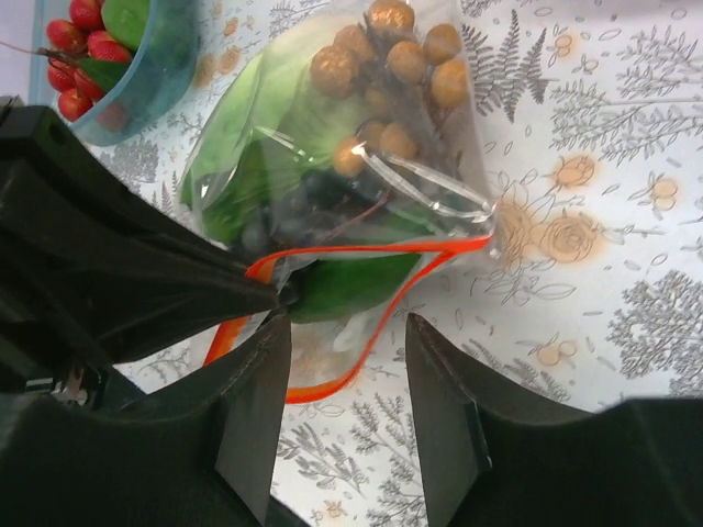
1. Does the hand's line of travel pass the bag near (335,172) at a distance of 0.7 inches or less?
yep
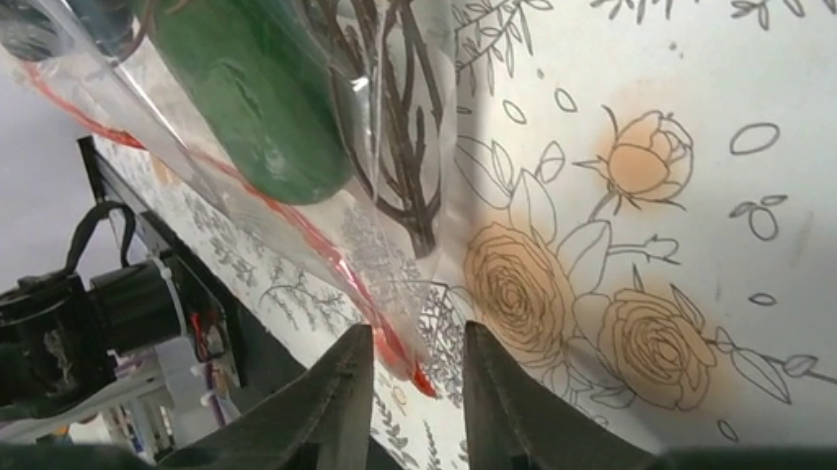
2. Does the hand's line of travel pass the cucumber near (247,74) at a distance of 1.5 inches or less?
nope
